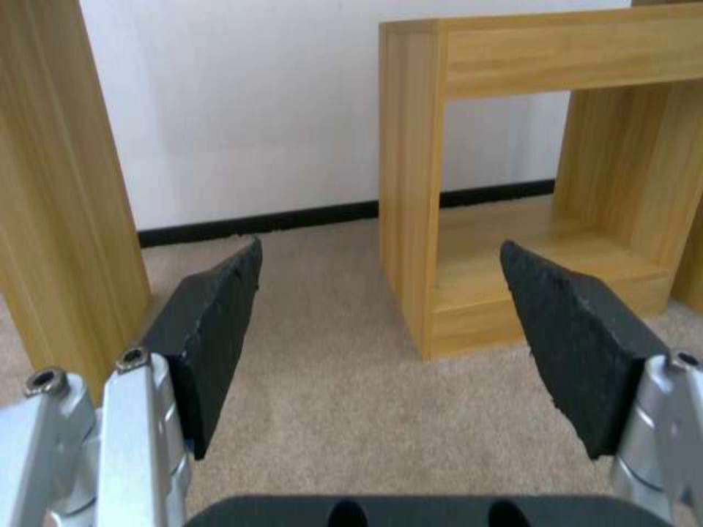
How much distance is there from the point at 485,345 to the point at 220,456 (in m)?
0.534

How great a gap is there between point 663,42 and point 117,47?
1277 millimetres

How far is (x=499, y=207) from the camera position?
1045 mm

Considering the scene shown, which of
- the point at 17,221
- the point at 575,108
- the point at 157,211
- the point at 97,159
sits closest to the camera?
the point at 17,221

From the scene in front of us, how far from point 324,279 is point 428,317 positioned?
37.3 centimetres

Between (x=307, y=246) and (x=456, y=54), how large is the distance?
2.288ft

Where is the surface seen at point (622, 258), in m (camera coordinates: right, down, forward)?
(0.623, -0.009, 0.799)

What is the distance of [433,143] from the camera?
57.6cm

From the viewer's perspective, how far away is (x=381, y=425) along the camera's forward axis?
2.019ft

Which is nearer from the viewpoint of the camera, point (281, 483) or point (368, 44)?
point (281, 483)

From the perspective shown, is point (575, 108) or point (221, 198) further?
point (221, 198)

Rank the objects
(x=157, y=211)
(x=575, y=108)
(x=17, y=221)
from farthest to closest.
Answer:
(x=157, y=211)
(x=575, y=108)
(x=17, y=221)

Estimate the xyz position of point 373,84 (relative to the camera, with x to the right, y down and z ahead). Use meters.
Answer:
(0.070, -0.435, 1.135)

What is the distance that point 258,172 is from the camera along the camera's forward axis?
1.167 meters

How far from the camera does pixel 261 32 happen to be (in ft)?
3.410

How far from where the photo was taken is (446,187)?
4.206ft

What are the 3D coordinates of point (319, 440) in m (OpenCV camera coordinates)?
(-0.054, 0.226, 0.601)

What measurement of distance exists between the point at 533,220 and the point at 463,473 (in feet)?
2.074

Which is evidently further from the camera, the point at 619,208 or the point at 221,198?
the point at 221,198

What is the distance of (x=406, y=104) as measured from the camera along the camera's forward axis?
68.9 cm

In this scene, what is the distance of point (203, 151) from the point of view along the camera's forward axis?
1119 mm

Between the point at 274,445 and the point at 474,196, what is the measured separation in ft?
3.319

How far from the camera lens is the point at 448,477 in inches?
21.13
